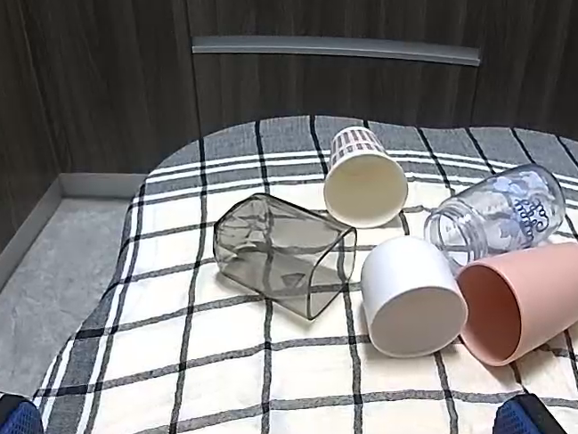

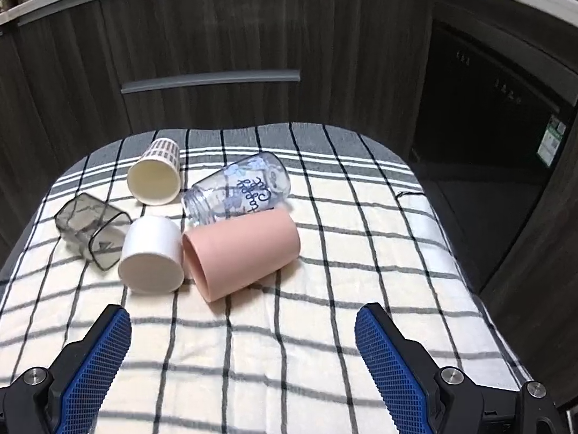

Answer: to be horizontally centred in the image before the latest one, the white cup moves left.
